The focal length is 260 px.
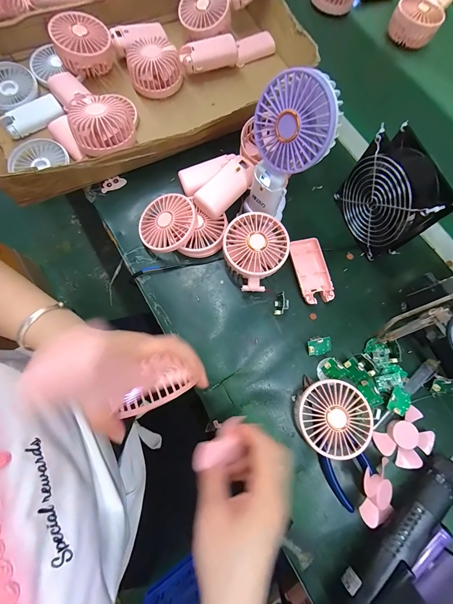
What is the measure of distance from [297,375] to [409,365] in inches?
6.03

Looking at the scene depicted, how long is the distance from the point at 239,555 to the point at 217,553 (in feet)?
0.057

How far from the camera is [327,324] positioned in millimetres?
366

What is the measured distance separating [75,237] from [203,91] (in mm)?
927

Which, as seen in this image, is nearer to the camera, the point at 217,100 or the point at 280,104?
the point at 280,104

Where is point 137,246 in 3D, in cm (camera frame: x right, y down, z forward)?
(-13.0, -8.2, 38.6)

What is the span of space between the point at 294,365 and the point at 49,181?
421mm

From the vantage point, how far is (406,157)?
324 millimetres

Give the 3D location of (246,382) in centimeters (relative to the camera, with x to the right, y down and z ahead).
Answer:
(2.6, 10.5, 34.5)

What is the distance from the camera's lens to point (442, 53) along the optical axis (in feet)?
1.731

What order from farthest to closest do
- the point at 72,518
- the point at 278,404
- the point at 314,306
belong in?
the point at 314,306, the point at 278,404, the point at 72,518

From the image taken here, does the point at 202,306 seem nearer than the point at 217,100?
Yes

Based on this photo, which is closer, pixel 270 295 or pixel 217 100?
pixel 270 295

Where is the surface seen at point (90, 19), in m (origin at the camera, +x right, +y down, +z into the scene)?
(-0.218, -0.454, 0.422)

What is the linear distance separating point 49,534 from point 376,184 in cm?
47.6

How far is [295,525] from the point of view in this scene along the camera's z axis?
30.3cm

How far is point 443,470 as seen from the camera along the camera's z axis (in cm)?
30.1

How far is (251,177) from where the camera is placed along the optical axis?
0.363m

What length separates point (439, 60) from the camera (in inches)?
20.82

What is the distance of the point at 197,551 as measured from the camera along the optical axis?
21.5 centimetres

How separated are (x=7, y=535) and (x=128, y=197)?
404 mm

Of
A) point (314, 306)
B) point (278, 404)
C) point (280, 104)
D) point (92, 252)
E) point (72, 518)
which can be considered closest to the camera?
point (72, 518)
